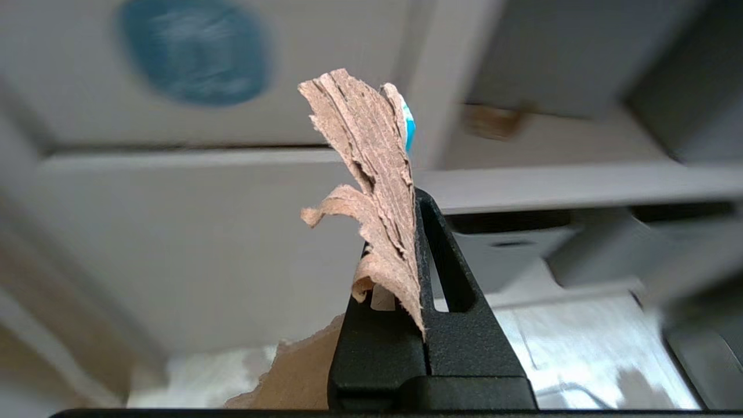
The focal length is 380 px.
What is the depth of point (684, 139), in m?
0.599
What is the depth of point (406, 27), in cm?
27.1
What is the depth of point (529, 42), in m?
0.528
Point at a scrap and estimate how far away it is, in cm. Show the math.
Pixel: (490, 121)
Opposite edges: (462, 121), (523, 123)
Size in the image = √((523 − 462)² + (123 − 121)²) = 61 px
True size ≈ 10.2 cm
Depth = focal length × true size / size in the image = 380 × 10.2 / 61 = 63.5 cm
